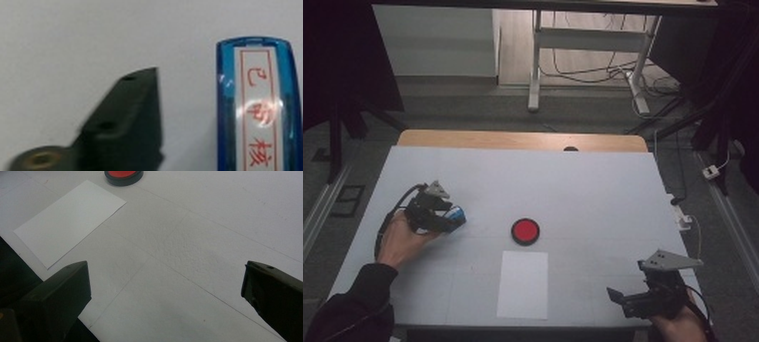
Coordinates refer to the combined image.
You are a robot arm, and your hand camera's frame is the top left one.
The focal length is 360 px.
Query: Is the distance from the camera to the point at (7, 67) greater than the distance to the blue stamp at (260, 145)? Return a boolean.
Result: True
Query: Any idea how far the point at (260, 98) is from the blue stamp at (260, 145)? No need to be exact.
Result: I get 0.01 m.
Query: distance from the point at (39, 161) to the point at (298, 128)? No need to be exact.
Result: My estimate is 0.06 m.
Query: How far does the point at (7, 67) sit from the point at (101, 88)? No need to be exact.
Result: The distance is about 0.04 m.
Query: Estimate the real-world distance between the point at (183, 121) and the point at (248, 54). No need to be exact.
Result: Just about 0.06 m.
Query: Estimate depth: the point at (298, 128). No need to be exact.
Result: About 0.08 m from the camera.
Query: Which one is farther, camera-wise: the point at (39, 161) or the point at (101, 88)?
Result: It's the point at (101, 88).
